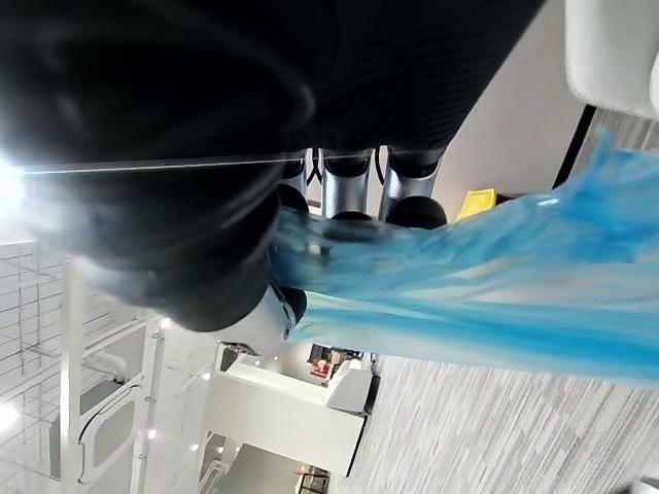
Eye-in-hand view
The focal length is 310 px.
Q1. Point x=651, y=146 or point x=629, y=225, which one's closer?
A1. point x=629, y=225

Q2. Please estimate how far point x=536, y=281 lies from point x=651, y=146. Give it in centimeters.
A2. about 139.4 centimeters

Q3. Please determine whether point x=536, y=281 is closer to the camera than point x=602, y=443. (Y/N)
A3. Y

Q4. Could you work out the distance between point x=392, y=245 and point x=602, y=443, in centimeters?
A4. about 117.3 centimeters

Q5. How far is point x=446, y=287 from point x=629, y=225, in centimeters?
A5. about 5.9 centimeters

Q6. Estimate the camera's range to point x=646, y=239. Give it in centimeters.
A6. about 9.4 centimeters

Q7. Point x=392, y=245 is how far from the camera, in centimeters?
A7. about 10.8 centimeters

